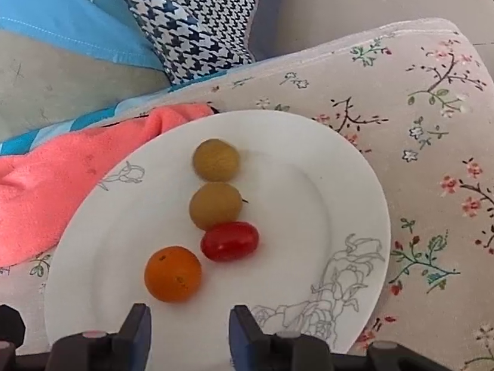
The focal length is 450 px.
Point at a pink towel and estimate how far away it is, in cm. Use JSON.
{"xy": [25, 204], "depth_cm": 33.8}
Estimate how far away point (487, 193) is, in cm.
19.9
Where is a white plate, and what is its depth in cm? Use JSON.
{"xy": [335, 192], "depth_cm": 23.3}
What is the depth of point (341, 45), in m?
0.321
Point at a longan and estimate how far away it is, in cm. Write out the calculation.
Position in the image: (214, 205)
Endpoints: (189, 212), (240, 195)
Size in pixels = √((240 − 189)² + (212 − 195)²) = 54 px
Real size ≈ 3.0 cm
Depth = focal length × real size ÷ size in pixels = 450 × 3.0 ÷ 54 = 25.0 cm
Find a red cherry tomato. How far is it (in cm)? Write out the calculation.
Position in the image: (229, 241)
Endpoints: (200, 247), (258, 236)
Size in pixels = √((258 − 200)² + (247 − 236)²) = 59 px
Real size ≈ 3.1 cm
Depth = focal length × real size ÷ size in pixels = 450 × 3.1 ÷ 59 = 23.6 cm
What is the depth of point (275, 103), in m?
0.317
